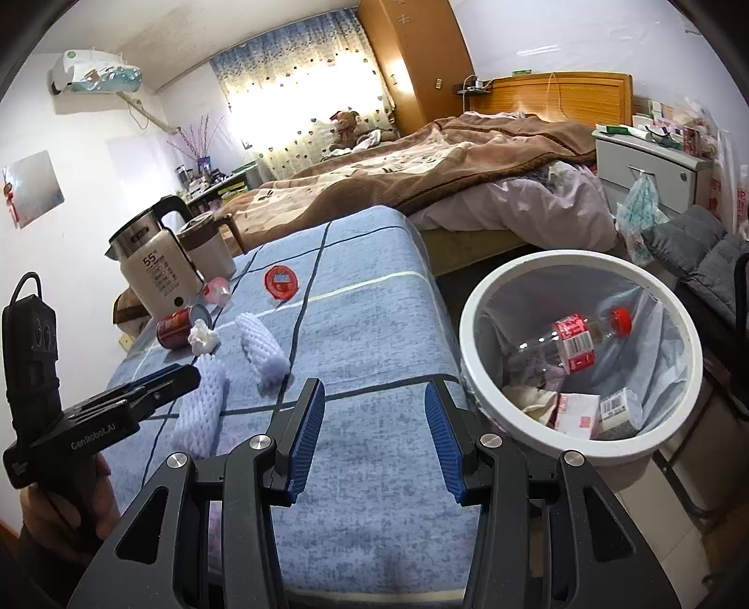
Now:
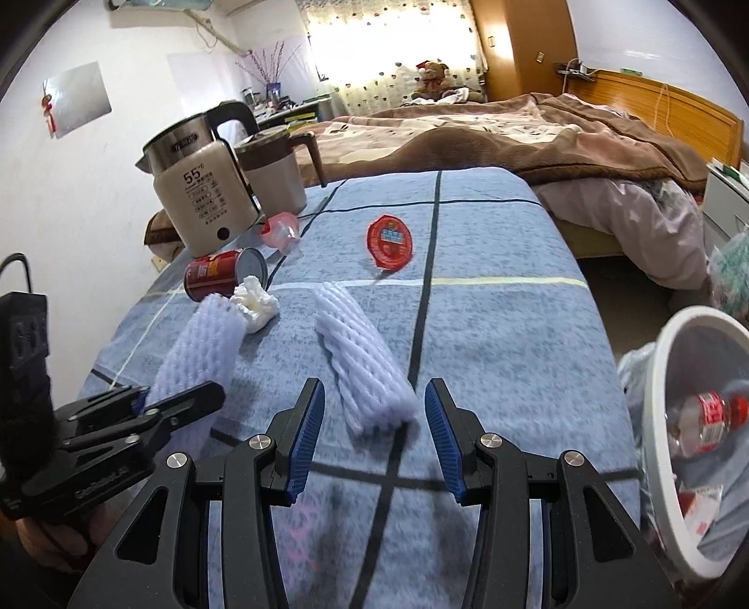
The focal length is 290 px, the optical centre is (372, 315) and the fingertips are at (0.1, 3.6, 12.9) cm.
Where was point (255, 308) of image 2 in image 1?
[204, 339]
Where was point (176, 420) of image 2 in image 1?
[158, 395]
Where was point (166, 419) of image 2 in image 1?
[150, 394]
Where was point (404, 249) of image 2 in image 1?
[291, 285]
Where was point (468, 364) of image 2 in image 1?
[323, 339]
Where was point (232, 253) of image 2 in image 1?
[186, 309]
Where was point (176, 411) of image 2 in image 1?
[158, 387]
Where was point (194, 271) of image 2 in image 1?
[163, 326]
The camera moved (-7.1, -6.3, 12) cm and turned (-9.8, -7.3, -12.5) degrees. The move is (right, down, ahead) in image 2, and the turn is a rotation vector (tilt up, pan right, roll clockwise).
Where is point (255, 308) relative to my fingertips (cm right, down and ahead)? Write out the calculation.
Same point in image 1: (204, 339)
Lens distortion: significant, but it mostly cancels in the depth
Without the rotation = (204, 339) rotated by (9.8, 7.3, 12.5) degrees = (253, 258)
Parallax in y = 258 - 308 = -50 px
Pixels from centre = 258 - 315 = -57 px
Depth = (focal length × move down - pixels from centre × move ahead) / parallax = (290 × (-6.3) - (-57) × 12) / (-50) = (-1827 - (-684)) / (-50) = -1143 / (-50) = 22.9 cm
Right of the camera ≈ -9.9 cm
Down from the camera ≈ -0.5 cm
From the fingertips = (right, down, depth) - fingertips = (-9.9, -0.5, 22.9) - (0.1, 3.6, 12.9) = (-10.0, -4.1, 10.0) cm
Between the fingers? no
